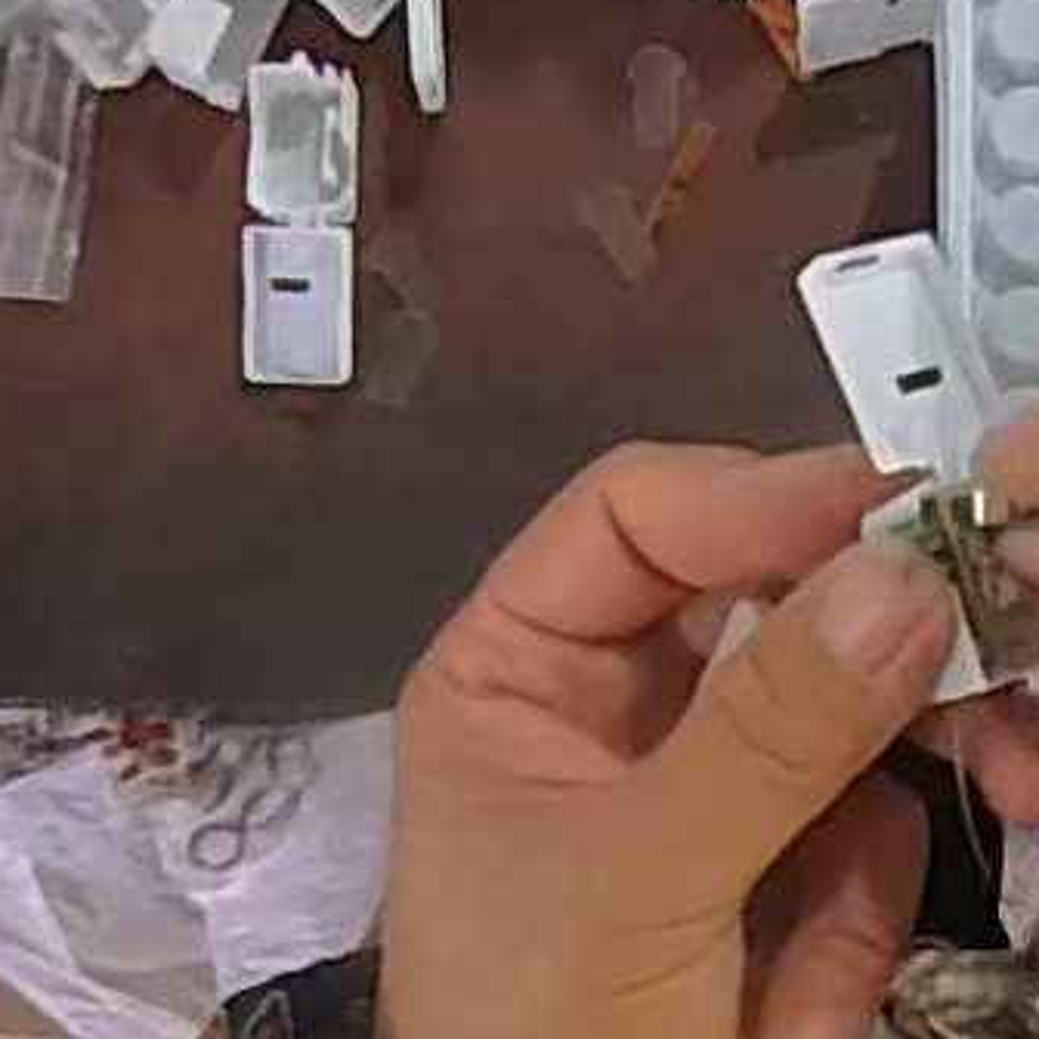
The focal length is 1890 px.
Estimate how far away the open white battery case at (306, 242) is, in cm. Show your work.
Edge pixels: (304, 55), (293, 389)
Real span: about 5.9 cm
Span in pixels = sqrt((304 - 293)^2 + (389 - 55)^2) = 334 px
Depth = focal length * real span / span in pixels = 1890 * 5.9 / 334 = 33.4 cm
